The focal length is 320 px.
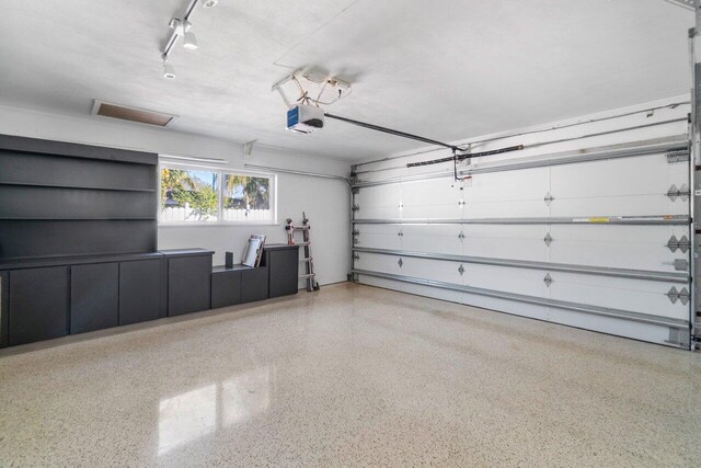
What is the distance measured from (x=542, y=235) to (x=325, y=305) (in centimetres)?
340

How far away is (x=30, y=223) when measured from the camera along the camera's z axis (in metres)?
3.93

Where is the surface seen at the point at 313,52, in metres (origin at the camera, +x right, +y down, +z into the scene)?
(-0.30, -1.49, 2.62)

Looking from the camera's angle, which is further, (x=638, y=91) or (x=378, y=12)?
(x=638, y=91)

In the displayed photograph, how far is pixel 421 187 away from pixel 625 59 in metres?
3.47

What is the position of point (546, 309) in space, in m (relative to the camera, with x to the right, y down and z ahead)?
(2.73, 1.06, 4.49)

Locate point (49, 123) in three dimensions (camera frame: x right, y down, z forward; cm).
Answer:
(-380, -140, 405)

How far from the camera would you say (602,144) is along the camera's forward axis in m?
3.94

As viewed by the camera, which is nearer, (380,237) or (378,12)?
(378,12)

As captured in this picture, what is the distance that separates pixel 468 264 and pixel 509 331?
4.77 feet

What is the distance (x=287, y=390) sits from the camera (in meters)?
2.58

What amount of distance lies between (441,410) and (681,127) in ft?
12.8

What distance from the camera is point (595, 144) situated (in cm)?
400

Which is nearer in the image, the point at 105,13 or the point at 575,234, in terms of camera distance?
the point at 105,13

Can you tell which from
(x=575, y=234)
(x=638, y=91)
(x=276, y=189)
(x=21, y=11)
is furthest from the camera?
(x=276, y=189)

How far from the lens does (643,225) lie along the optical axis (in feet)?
12.1

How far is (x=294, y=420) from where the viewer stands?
7.17 feet

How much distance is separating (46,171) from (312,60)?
368cm

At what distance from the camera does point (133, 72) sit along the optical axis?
2990mm

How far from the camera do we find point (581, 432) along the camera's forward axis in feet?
6.80

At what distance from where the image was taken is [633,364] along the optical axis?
3.10 meters

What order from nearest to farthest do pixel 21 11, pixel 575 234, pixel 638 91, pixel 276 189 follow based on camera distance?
pixel 21 11 < pixel 638 91 < pixel 575 234 < pixel 276 189

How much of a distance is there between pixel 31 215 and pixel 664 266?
7.39 metres
